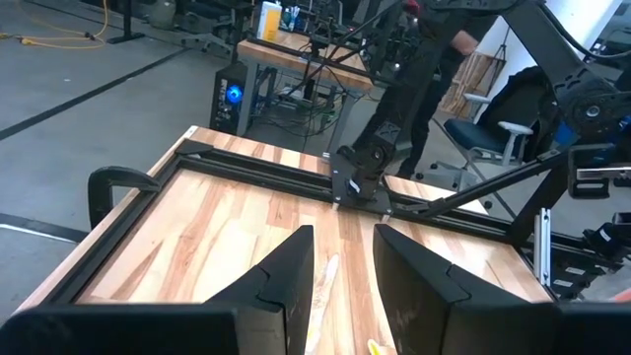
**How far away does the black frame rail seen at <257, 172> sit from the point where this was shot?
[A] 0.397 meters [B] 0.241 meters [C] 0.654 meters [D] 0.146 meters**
C

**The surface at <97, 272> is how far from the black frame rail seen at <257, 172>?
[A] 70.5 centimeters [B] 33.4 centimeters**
B

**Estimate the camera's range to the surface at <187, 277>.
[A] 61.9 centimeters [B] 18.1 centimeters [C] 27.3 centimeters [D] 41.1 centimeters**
D

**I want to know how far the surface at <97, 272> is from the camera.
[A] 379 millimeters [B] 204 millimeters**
A

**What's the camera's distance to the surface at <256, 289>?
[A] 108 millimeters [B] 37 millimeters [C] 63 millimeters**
C

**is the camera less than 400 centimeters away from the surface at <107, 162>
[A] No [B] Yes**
B

